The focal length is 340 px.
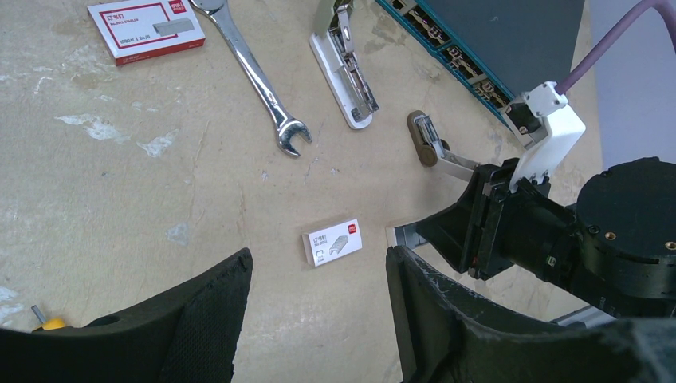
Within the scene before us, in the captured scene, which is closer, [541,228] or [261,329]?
[541,228]

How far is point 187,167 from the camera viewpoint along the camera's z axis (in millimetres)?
271

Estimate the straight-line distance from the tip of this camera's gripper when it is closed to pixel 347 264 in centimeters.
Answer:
20.2

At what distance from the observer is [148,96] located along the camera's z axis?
0.852ft

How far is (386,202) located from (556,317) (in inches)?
15.36

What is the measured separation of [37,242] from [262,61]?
217 mm

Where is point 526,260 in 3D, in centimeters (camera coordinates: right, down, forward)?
(14.1, 5.0, 26.1)

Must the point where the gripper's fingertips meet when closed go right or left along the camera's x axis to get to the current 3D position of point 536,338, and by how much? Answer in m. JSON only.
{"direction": "right", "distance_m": 0.034}

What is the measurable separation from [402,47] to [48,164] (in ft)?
1.164

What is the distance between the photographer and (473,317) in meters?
0.076

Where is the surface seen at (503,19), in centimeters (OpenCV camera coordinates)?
(20.9, -22.8, 44.2)

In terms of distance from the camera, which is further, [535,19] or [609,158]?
[609,158]

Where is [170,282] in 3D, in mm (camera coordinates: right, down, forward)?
(-132, 67, 260)

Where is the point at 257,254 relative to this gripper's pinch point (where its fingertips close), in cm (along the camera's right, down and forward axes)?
(-6.7, 2.7, 14.9)

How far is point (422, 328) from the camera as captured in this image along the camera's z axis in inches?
4.12

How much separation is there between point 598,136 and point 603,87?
103 mm

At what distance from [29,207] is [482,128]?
483 millimetres

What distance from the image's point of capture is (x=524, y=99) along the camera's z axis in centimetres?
24.4

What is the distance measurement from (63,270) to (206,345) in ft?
0.654

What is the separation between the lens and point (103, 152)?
242 millimetres

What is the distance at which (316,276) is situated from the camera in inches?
12.84

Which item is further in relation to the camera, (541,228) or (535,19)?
(535,19)

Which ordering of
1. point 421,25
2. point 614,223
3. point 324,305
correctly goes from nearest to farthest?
point 614,223, point 324,305, point 421,25

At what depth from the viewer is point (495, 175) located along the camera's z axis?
268 millimetres

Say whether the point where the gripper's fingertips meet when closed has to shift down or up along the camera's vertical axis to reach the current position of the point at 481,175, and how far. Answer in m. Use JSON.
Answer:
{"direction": "up", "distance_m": 0.041}

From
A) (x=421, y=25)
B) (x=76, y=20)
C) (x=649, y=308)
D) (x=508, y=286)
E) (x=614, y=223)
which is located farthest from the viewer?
(x=508, y=286)

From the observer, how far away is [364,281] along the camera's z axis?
1.165 ft
